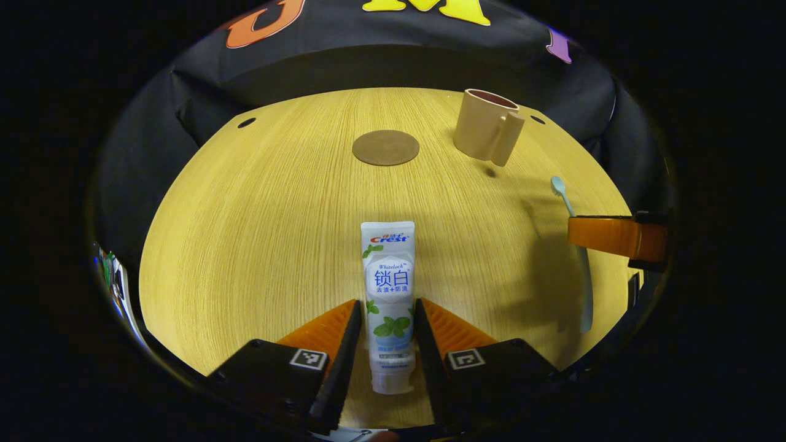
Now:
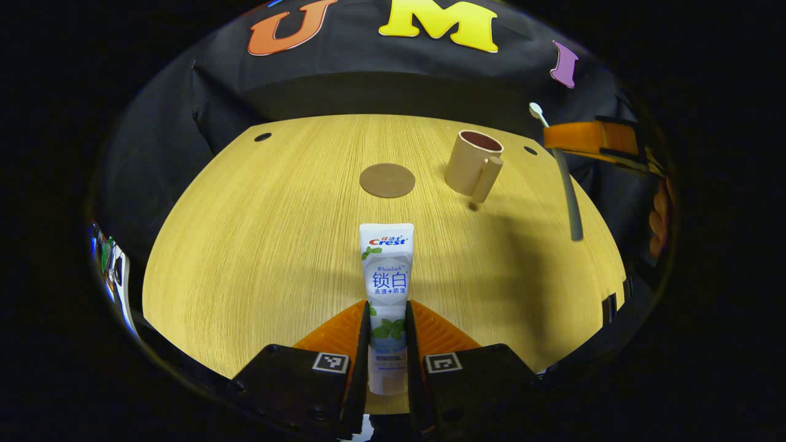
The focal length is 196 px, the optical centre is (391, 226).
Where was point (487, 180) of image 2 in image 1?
[507, 140]
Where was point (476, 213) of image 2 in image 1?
[496, 180]
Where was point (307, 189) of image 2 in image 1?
[290, 166]
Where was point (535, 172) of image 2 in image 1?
[547, 140]
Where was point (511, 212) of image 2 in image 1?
[532, 180]
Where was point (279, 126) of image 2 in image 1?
[264, 110]
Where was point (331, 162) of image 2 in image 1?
[318, 136]
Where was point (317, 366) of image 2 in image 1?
on the gripper
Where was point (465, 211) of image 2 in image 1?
[483, 177]
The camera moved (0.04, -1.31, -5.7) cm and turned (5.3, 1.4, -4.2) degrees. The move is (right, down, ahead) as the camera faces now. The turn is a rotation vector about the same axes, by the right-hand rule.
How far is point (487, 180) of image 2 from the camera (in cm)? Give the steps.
In image 1: (507, 140)
Lens distortion: too large to triangulate
Estimated depth ≈ 24.3 cm
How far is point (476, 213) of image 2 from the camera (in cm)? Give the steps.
In image 1: (496, 180)
Lens distortion: too large to triangulate
Estimated depth ≈ 28.6 cm
